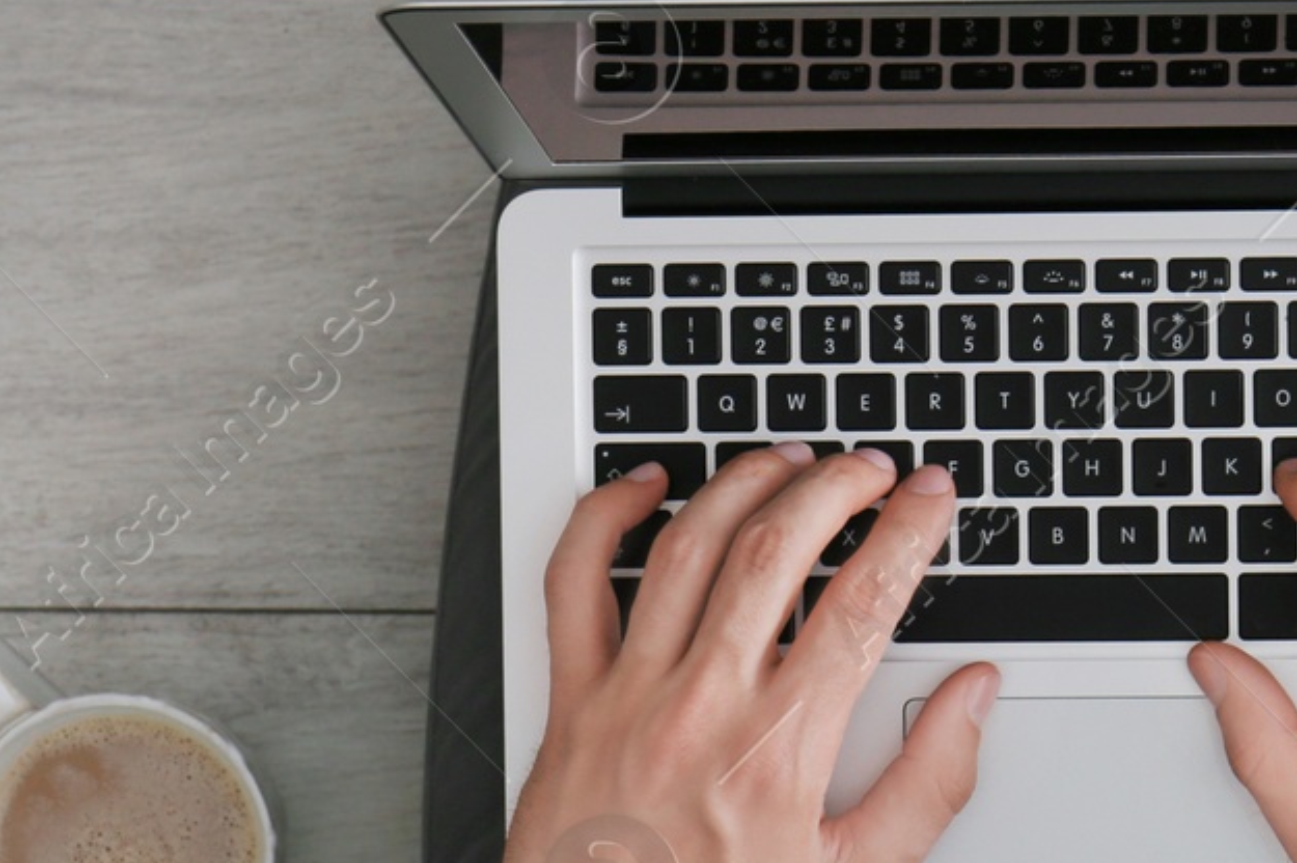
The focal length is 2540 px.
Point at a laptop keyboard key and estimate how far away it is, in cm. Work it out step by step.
Position in the image: (1069, 610)
Edges: (912, 610), (1221, 606)
Size in the image = √((1221 − 912)² + (610 − 606)²) = 309 px
Real size ≈ 8.3 cm
Depth = focal length × real size / size in the image = 2540 × 8.3 / 309 = 68.2 cm
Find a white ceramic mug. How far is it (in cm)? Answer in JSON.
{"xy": [9, 743], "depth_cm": 78.5}
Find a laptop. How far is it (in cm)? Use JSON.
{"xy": [1082, 380], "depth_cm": 68.2}
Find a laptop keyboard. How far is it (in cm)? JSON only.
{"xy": [1071, 407], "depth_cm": 68.3}
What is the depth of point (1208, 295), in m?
0.680
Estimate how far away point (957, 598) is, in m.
0.686
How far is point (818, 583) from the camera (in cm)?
68.9
